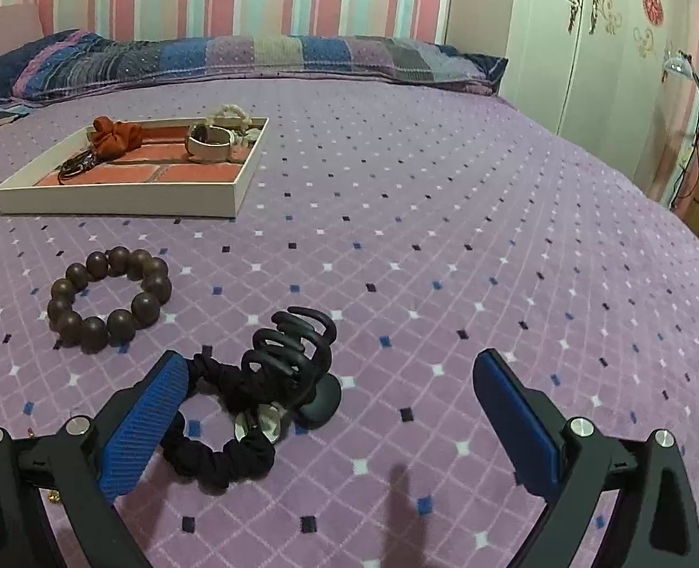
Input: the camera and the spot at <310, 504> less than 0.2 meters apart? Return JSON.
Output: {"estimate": true}
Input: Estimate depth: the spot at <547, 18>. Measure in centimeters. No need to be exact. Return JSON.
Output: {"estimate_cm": 96}
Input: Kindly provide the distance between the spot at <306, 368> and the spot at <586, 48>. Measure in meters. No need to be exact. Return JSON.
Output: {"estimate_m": 1.81}
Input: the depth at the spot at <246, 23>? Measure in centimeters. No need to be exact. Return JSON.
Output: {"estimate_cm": 129}
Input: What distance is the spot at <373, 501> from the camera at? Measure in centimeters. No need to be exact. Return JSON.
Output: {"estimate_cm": 13}
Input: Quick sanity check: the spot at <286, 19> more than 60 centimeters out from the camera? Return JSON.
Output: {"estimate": true}
